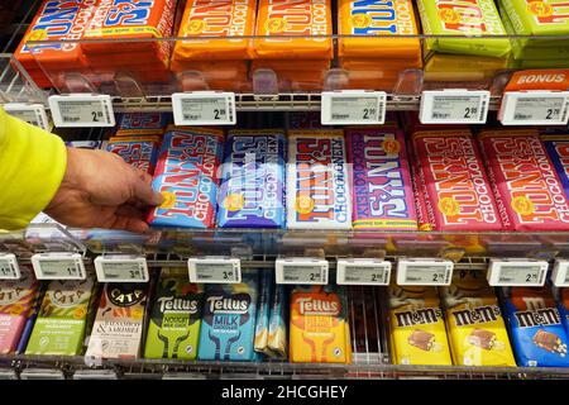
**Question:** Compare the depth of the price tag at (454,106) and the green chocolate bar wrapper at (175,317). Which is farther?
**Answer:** green chocolate bar wrapper

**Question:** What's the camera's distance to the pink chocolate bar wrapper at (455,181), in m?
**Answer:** 1.063

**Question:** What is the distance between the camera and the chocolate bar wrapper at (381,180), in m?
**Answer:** 1.080

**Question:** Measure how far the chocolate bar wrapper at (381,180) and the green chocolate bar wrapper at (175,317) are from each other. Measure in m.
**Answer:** 0.330

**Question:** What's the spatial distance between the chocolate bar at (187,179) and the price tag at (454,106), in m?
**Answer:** 0.348

